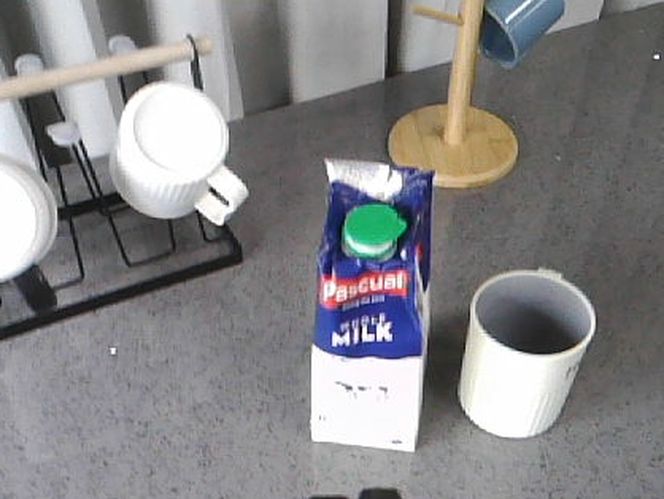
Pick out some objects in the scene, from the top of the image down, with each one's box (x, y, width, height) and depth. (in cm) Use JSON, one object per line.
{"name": "white cup", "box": [110, 83, 138, 143], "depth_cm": 56.0}
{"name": "milk carton", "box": [311, 161, 121, 290], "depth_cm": 47.3}
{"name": "white cup", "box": [459, 269, 137, 170], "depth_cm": 58.5}

